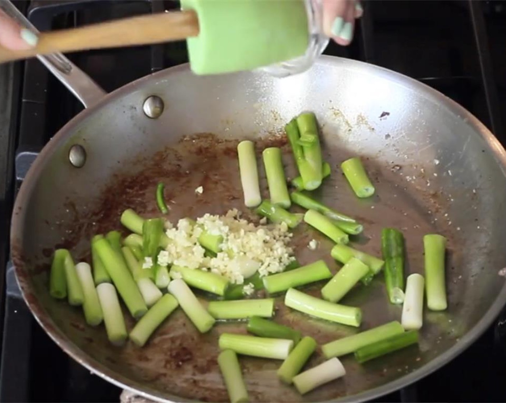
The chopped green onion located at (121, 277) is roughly 0.011 m across.
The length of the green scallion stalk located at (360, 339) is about 0.044 m.
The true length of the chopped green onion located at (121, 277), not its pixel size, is 0.048 m.
